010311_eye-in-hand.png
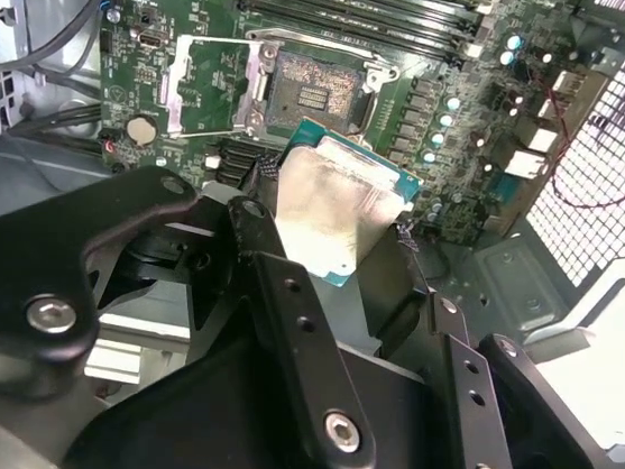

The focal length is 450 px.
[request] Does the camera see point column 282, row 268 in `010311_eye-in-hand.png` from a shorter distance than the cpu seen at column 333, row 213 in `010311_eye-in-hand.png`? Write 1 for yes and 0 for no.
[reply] 1
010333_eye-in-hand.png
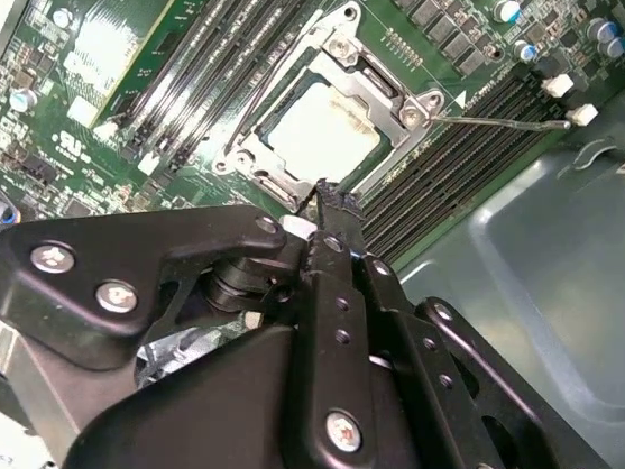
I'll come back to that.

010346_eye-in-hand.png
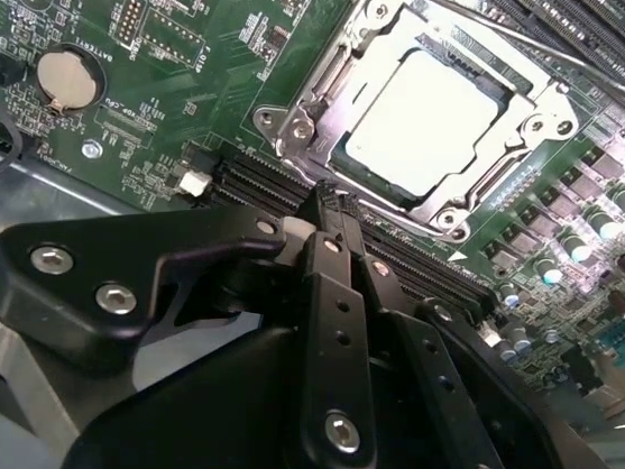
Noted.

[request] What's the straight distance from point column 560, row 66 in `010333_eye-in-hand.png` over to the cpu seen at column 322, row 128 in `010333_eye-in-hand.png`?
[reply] 10.4 cm.
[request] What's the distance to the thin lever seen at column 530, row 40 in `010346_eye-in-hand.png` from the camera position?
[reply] 14.7 cm.
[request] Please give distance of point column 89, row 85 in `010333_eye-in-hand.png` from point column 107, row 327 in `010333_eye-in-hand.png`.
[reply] 18.0 cm.
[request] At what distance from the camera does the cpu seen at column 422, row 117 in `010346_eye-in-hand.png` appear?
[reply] 15.5 cm.
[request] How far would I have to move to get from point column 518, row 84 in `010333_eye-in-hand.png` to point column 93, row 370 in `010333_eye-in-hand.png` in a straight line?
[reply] 21.0 cm.
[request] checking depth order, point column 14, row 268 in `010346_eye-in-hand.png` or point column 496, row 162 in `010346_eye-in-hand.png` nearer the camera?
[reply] Point column 14, row 268 in `010346_eye-in-hand.png`.
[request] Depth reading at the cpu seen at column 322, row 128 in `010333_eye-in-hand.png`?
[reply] 21.0 cm.
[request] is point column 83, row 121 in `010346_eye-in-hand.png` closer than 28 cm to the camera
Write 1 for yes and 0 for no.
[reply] 1
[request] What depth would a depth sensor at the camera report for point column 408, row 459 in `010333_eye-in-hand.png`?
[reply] 7.2 cm.
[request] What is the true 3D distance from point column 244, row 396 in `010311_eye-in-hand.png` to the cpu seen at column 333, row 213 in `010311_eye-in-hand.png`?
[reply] 8.7 cm.
